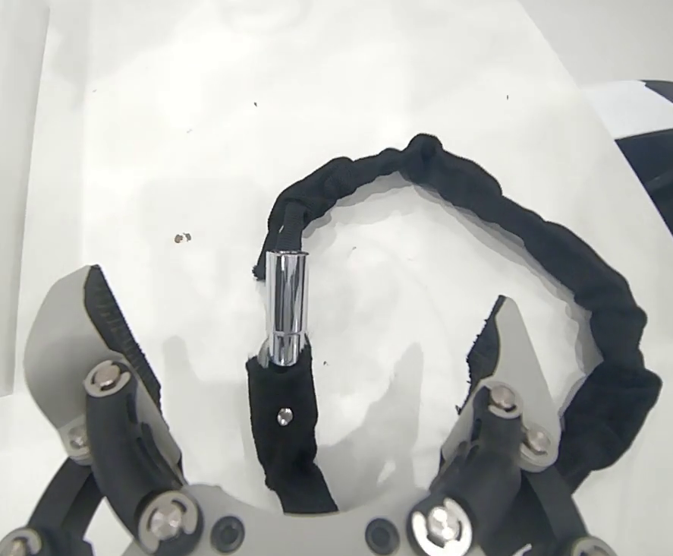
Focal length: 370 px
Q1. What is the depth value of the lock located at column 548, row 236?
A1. I'd say 0.194m.

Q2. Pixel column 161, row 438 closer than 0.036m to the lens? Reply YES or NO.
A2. NO.

